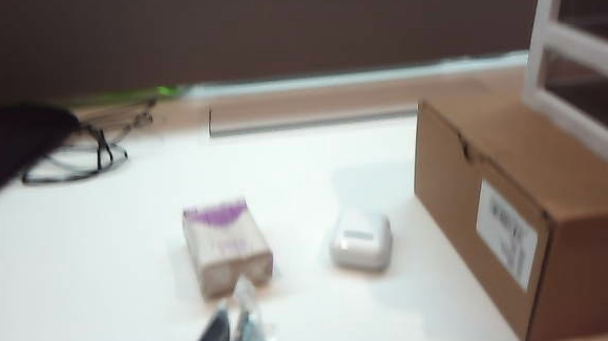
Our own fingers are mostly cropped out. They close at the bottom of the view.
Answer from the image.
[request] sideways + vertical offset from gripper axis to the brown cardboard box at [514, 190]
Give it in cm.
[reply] 14.6 cm to the right, 8.6 cm down
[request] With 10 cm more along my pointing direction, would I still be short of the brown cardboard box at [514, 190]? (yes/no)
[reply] yes
